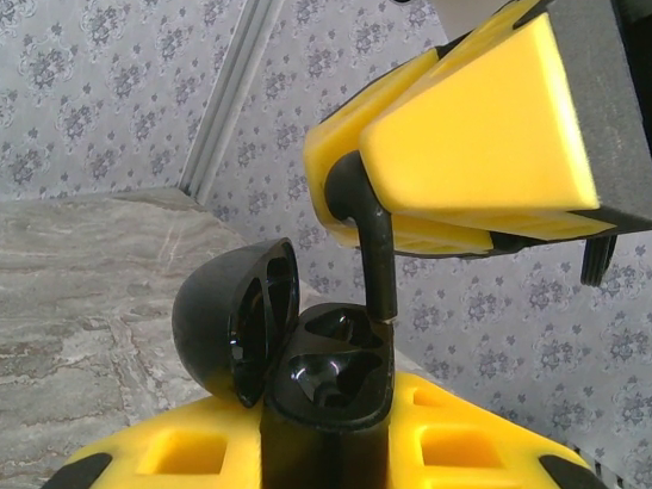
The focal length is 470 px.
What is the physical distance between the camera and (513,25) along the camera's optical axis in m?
0.083

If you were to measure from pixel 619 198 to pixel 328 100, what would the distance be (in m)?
0.691

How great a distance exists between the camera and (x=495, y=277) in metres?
0.674

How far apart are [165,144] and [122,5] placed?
243mm

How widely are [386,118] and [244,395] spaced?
5.1 centimetres

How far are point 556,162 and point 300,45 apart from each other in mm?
737

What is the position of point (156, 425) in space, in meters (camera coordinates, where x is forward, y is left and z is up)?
(0.068, 0.025, -0.026)

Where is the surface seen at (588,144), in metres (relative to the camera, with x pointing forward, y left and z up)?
(0.082, -0.046, 0.017)

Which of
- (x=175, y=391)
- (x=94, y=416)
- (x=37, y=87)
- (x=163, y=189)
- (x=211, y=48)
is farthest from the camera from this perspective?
(x=163, y=189)

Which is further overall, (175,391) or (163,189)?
(163,189)

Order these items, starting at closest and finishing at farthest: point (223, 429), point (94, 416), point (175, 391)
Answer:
point (223, 429)
point (94, 416)
point (175, 391)

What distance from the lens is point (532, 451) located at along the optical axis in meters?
0.063

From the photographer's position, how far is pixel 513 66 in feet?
0.257

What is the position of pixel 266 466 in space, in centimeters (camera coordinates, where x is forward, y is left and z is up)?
(6.9, 0.9, -3.3)

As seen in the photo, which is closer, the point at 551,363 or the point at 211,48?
the point at 551,363

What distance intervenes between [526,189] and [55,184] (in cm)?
68.8

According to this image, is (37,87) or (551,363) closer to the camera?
(37,87)

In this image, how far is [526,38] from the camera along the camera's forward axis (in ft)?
0.255

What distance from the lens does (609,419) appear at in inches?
25.17

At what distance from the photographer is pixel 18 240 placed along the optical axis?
1.664 feet

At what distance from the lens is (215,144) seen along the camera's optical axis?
83.7cm

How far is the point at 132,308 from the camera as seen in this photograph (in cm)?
49.8

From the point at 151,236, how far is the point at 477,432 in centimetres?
62.6
